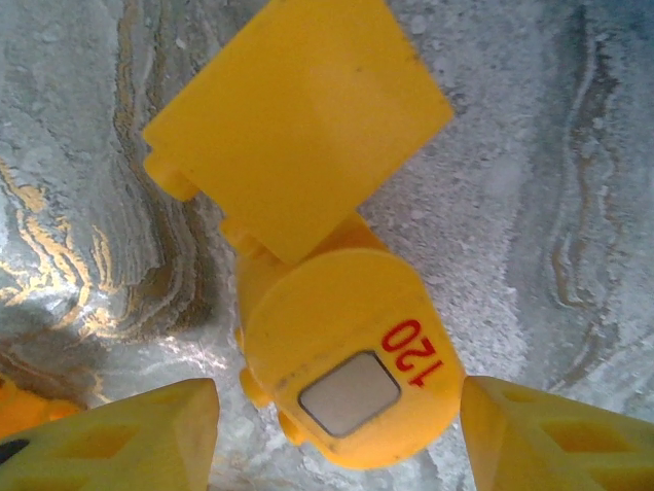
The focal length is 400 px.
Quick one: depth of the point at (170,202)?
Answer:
Approximately 9.1 centimeters.
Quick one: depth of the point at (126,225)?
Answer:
Approximately 9.1 centimeters.
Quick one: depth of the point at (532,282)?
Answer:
Approximately 13.2 centimeters.
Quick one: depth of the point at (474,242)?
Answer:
Approximately 11.9 centimeters.
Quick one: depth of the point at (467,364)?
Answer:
Approximately 13.9 centimeters.
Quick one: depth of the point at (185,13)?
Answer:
Approximately 7.8 centimeters.
